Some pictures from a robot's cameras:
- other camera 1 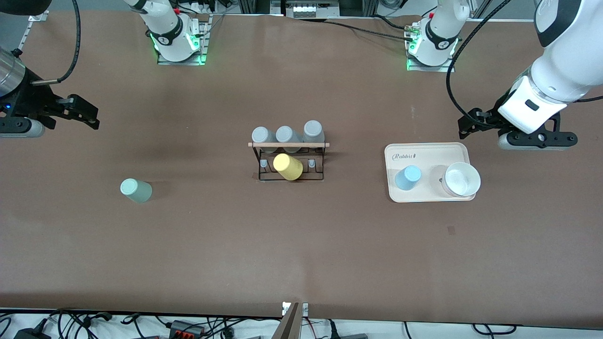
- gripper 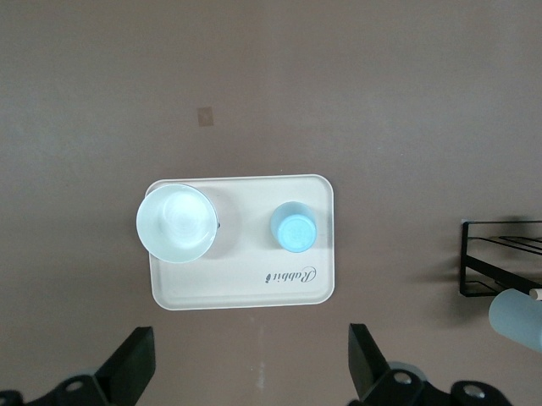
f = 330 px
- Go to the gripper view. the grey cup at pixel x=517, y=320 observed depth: 45 centimeters
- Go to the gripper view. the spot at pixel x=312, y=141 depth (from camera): 53 centimeters
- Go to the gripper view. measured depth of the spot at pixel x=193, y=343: 57 centimeters
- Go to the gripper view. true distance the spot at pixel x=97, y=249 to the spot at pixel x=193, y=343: 23 centimeters
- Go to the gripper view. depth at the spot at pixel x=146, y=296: 56 centimeters
